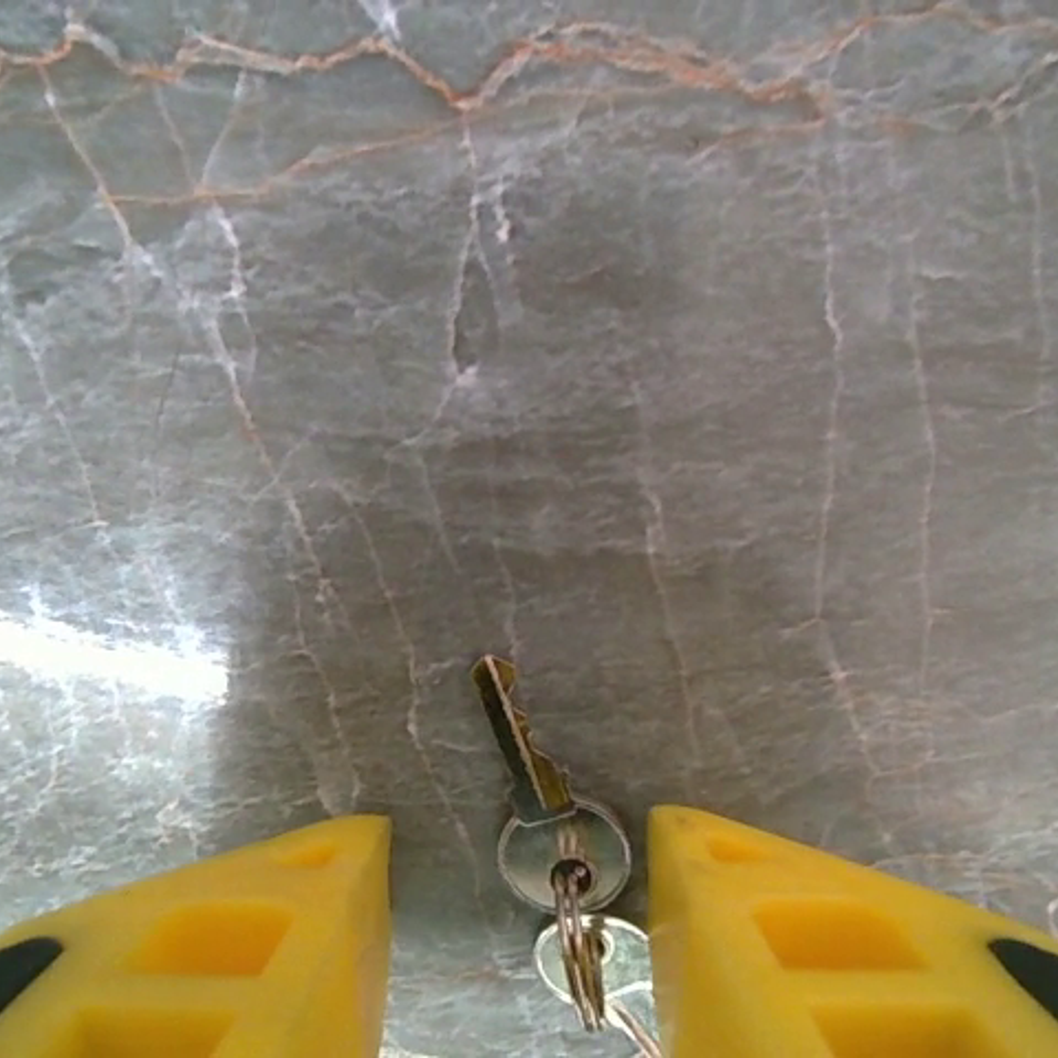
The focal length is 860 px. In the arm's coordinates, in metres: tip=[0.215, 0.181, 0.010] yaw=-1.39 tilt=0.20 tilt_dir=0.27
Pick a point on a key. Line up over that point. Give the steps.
Key: at (521, 732)
Spot straight below the gripper: (523, 845)
Gap right in the image ≈ 0.000 m
Gap up in the image ≈ 0.014 m
Image right, in the arm's axes = (cos(yaw), sin(yaw)) = (cos(-1.39), sin(-1.39)) = (0.180, -0.984)
Image up, in the arm's axes = (-sin(yaw), cos(yaw)) = (0.984, 0.180)
Move = gap right × image right + gap up × image up = 0.000 × (0.180, -0.984) + 0.014 × (0.984, 0.180) = (0.014, 0.003) m
New position = tip + move = (0.215, 0.181) + (0.014, 0.003) = (0.229, 0.184) m
Length of the move = √(0.014² + 0.003²) = 0.014 m
Already lined up (within 0.02 m)? 0.014 < 0.02, so yes
